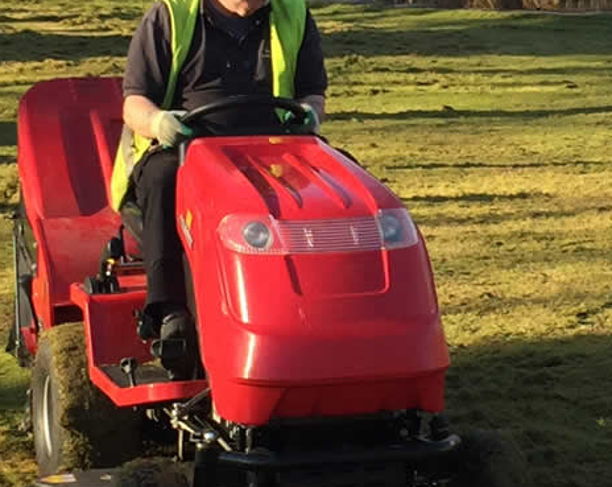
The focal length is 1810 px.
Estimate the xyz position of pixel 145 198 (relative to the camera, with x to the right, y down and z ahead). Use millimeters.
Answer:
(-468, -131, 5302)

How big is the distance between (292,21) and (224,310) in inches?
54.1

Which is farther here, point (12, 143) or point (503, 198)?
point (12, 143)

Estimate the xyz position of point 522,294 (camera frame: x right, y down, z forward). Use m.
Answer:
(1.05, 0.25, 8.73)

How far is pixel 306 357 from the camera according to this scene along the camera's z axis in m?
4.51

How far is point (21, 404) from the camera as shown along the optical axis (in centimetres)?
692

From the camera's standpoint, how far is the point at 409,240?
4764 mm

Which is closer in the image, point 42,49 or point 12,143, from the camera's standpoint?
point 12,143

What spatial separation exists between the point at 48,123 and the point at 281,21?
1432mm

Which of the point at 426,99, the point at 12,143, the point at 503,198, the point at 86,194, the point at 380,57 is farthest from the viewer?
the point at 380,57

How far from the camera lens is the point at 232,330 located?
4.59 meters

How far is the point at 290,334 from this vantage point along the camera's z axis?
4520 millimetres

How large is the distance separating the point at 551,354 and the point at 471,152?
19.8ft

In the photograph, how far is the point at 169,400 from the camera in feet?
16.7

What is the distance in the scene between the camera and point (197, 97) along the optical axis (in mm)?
5560

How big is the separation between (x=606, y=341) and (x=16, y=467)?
9.32 feet

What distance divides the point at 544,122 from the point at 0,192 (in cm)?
561

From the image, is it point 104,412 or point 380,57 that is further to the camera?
point 380,57

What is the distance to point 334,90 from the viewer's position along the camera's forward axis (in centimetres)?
1735

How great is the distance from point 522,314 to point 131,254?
278 centimetres

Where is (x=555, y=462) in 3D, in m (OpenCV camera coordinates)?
(0.85, 0.74, 6.11)

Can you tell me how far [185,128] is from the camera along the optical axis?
529cm

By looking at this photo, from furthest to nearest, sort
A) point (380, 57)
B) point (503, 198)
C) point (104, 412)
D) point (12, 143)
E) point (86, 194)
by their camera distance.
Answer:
1. point (380, 57)
2. point (12, 143)
3. point (503, 198)
4. point (86, 194)
5. point (104, 412)
